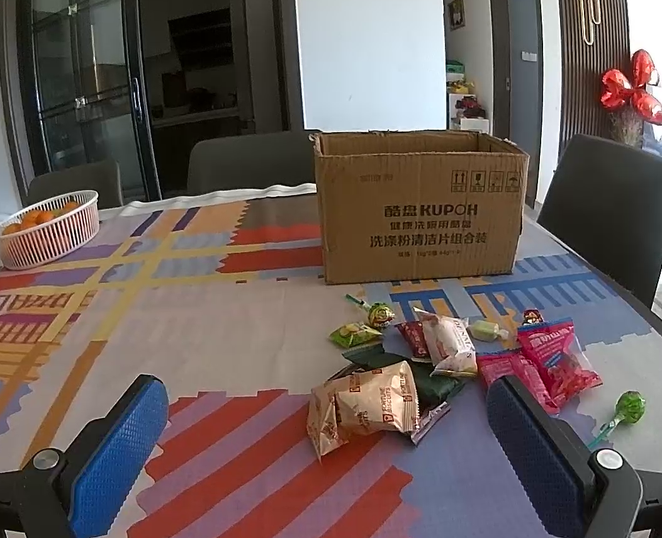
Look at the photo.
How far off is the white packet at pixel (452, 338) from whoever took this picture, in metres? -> 0.281m
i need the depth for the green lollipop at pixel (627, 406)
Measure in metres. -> 0.216m
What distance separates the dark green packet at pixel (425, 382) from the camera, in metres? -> 0.264m
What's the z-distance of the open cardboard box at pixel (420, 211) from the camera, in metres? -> 0.399m
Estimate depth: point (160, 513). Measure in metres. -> 0.195m
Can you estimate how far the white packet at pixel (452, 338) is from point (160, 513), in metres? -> 0.242m
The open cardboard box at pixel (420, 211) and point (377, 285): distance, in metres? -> 0.099m
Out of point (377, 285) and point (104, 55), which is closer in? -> Point (377, 285)
